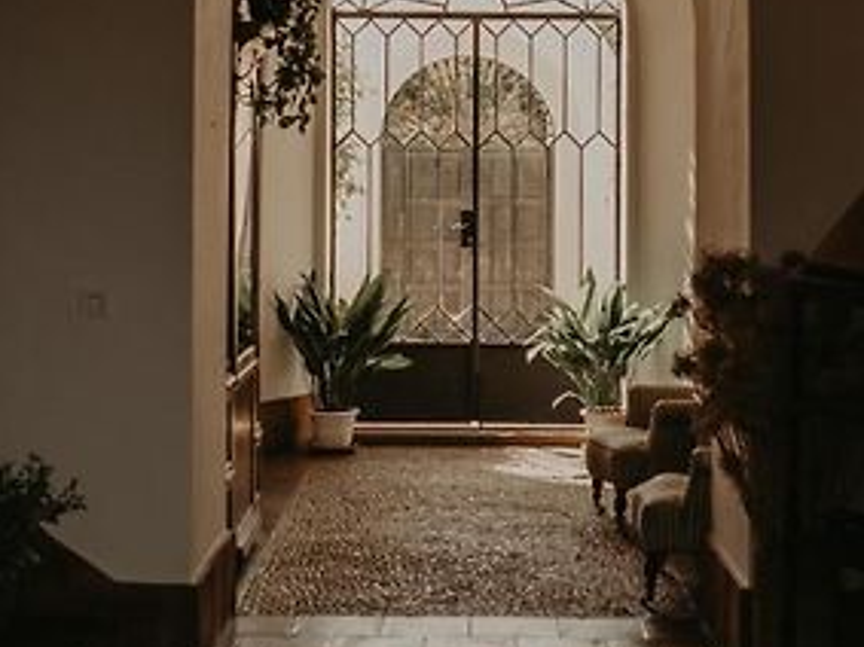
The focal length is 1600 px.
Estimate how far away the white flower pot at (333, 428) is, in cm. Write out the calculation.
Endpoints: (311, 430), (356, 430)
Real span ≈ 24.0 cm
Span in the image = 356 - 311 = 45 px
Depth = focal length * real span / span in the image = 1600 * 24.0 / 45 = 853.3 cm
